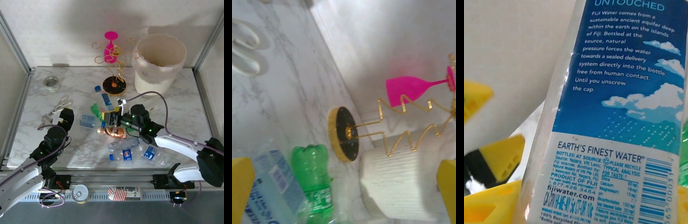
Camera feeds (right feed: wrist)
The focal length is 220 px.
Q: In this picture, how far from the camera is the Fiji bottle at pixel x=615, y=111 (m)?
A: Its depth is about 0.066 m.
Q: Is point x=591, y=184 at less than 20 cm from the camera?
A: yes
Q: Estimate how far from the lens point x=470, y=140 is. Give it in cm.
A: Point x=470, y=140 sits about 63.5 cm away.
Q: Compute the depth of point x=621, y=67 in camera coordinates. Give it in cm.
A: Around 6.9 cm.
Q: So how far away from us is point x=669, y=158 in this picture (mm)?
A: Point x=669, y=158 sits about 63 mm away.
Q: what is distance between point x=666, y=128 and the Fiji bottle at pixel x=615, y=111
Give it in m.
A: roughly 0.016 m
